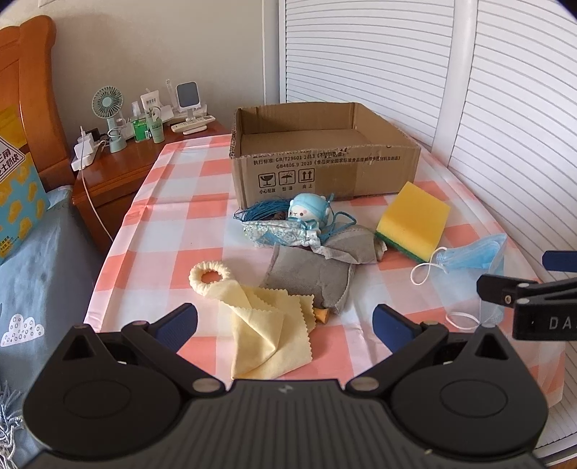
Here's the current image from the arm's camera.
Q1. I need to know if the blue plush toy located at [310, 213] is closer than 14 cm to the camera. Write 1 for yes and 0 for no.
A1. 0

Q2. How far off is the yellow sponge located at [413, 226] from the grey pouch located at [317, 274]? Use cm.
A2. 11.9

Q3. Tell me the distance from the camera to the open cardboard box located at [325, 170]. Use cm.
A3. 32.0

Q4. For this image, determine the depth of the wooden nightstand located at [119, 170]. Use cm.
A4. 58.0

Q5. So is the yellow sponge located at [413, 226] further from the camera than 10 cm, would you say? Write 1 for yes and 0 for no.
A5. 1

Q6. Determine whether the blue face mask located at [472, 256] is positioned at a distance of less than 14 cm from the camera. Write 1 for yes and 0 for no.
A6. 0

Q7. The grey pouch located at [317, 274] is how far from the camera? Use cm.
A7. 24.8

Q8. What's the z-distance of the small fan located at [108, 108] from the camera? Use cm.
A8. 59.9

